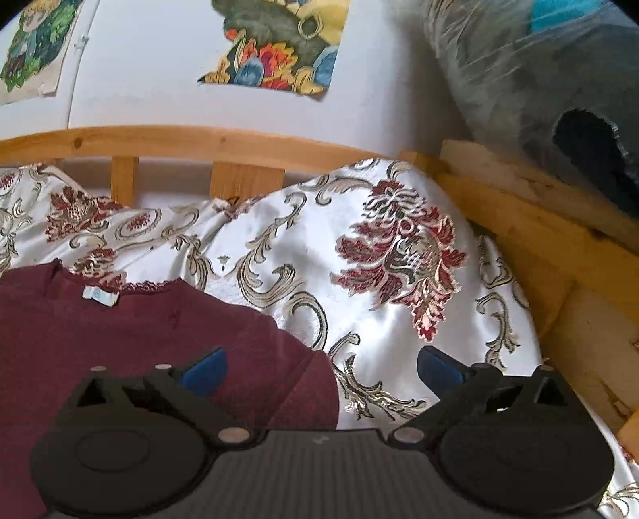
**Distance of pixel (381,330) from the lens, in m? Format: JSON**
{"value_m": 0.219}

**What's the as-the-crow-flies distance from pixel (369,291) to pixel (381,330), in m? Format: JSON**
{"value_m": 0.045}

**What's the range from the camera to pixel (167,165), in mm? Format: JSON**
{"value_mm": 440}

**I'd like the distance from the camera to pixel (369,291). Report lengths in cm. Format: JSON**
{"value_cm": 25.6}

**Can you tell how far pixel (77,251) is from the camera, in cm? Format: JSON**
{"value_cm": 30.1}

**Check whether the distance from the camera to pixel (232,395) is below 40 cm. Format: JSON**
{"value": true}

